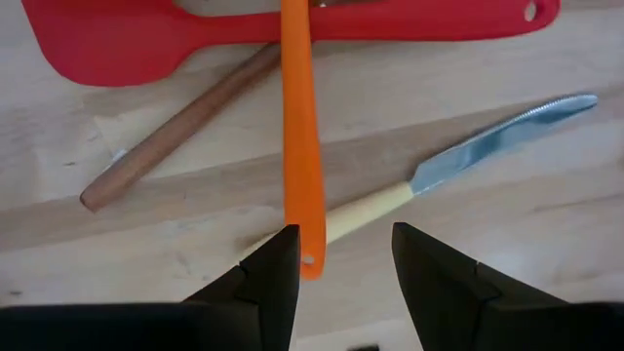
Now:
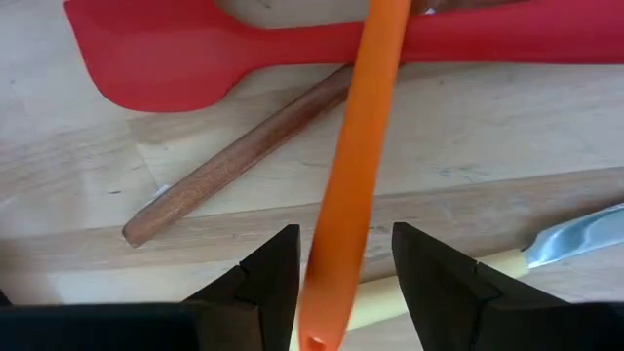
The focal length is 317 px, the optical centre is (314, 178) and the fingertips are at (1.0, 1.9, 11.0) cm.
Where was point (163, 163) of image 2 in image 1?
[117, 133]
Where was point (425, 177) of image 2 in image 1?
[334, 132]
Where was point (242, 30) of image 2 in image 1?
[186, 17]
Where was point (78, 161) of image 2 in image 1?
[31, 136]
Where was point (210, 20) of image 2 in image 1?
[159, 9]
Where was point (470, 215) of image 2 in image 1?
[369, 159]
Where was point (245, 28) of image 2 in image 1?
[189, 15]
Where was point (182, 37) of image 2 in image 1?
[132, 22]
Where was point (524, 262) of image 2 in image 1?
[410, 190]
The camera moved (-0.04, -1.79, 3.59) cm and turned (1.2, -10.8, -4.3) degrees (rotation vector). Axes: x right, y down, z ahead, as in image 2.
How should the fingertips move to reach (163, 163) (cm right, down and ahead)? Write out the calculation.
In image 1: (117, 133)
Lens distortion: small
With the camera's turn undone = (117, 133) rotated by (-1.2, 10.8, 4.3) degrees = (196, 132)
Shift in x = 196 - 163 = 33 px
Pixels from centre = 196 - 314 = -118 px
Depth = (focal length × move right - pixels from centre × move ahead) / shift = (317 × (-0.04) - (-118) × 3.59) / 33 = (-12.68 - (-423.62)) / 33 = 410.94 / 33 = 12.5 cm
Right of the camera = (x - centre x) × depth / focal length = (163 - 314) × 12.5 / 317 = -6.0 cm
Down from the camera = (y - centre y) × depth / focal length = (163 - 178) × 12.5 / 317 = -0.6 cm
From the fingertips = (right, down, depth) - fingertips = (-6.0, -0.6, 12.5) - (1.0, 1.9, 11.0) = (-7.0, -2.5, 1.5) cm
Between the fingers? no
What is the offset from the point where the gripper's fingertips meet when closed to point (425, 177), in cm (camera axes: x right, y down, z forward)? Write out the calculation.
In image 1: (334, 132)
Lens distortion: small
With the camera's turn undone = (334, 132) rotated by (-1.2, 10.8, 4.3) degrees = (399, 141)
Shift in y = 141 - 177 = -36 px
Pixels from centre = 141 - 178 = -37 px
Depth = (focal length × move down - pixels from centre × move ahead) / shift = (317 × (-1.79) - (-37) × 3.59) / (-36) = (-567.43 - (-132.83)) / (-36) = -434.6 / (-36) = 12.1 cm
Right of the camera = (x - centre x) × depth / focal length = (425 - 314) × 12.1 / 317 = 4.2 cm
Down from the camera = (y - centre y) × depth / focal length = (177 - 178) × 12.1 / 317 = 0.0 cm
From the fingertips = (right, down, depth) - fingertips = (4.2, 0.0, 12.1) - (1.0, 1.9, 11.0) = (3.2, -1.9, 1.1) cm
Between the fingers? no
